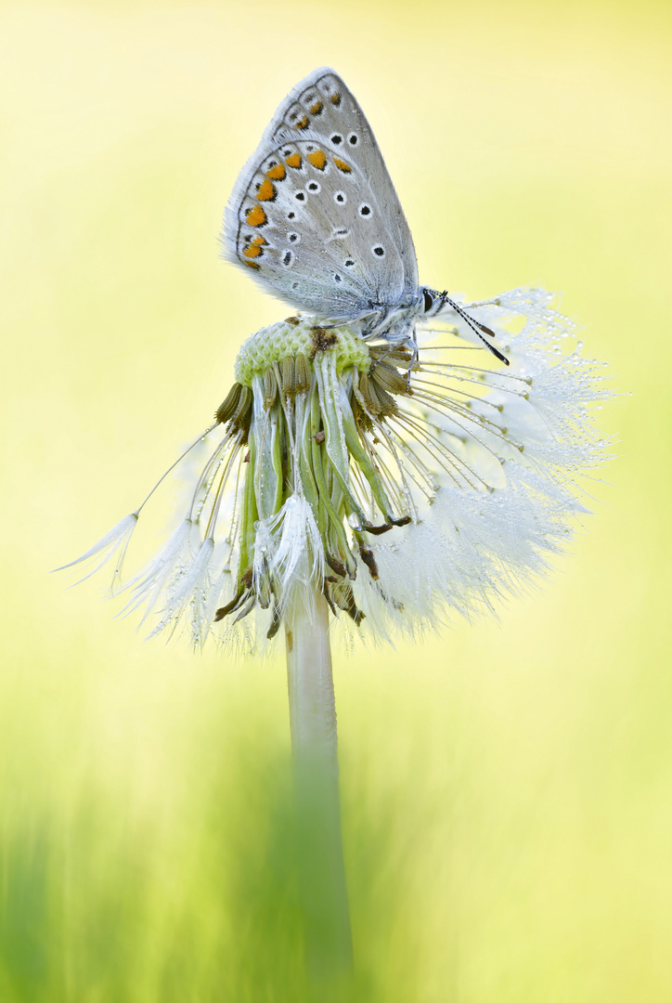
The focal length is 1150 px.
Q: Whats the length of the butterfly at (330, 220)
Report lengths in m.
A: ~0.019 m
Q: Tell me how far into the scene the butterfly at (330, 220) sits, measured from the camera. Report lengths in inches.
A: ~3.0 in
